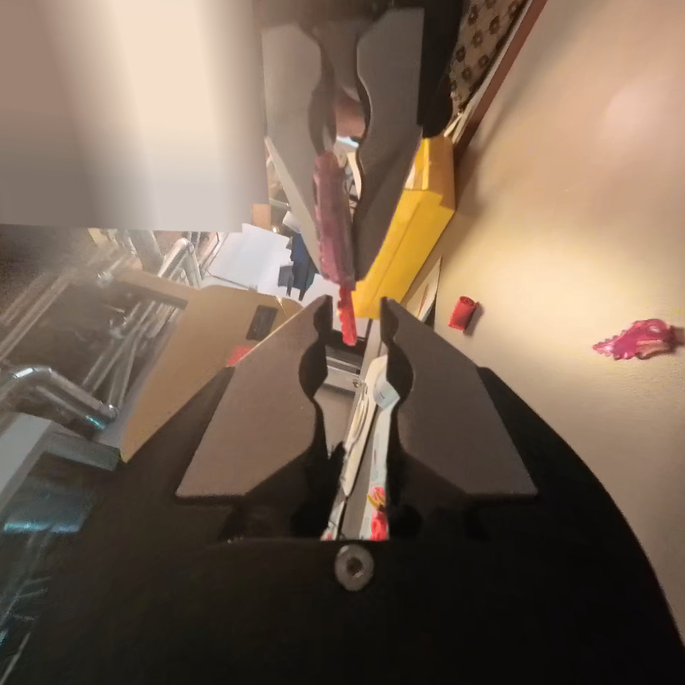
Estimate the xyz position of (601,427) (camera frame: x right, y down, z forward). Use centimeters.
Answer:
(10.3, 3.4, 13.0)

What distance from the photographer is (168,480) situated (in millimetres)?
68

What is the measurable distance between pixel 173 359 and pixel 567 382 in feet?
1.994

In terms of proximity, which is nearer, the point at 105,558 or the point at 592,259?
the point at 105,558

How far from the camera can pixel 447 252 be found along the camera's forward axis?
41.6 cm

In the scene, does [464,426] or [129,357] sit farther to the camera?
[129,357]

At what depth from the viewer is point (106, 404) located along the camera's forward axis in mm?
3336

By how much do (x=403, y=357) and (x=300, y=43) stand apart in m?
0.131

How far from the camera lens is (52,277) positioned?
2861mm

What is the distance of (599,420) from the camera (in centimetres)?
13.2

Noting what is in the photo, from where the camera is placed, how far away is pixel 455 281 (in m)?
0.352

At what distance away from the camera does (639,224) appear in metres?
0.141

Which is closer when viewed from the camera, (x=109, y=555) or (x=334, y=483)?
(x=109, y=555)

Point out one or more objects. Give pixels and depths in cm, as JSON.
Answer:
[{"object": "yellow box", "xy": [410, 233], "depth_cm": 46.8}, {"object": "small red block", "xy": [462, 312], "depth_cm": 28.0}]

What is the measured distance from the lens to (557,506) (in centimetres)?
6.1

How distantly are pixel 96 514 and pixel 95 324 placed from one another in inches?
148.61

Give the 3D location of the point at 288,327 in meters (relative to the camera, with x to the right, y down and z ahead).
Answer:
(-0.017, -0.005, 0.112)

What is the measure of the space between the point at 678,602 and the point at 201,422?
0.137m
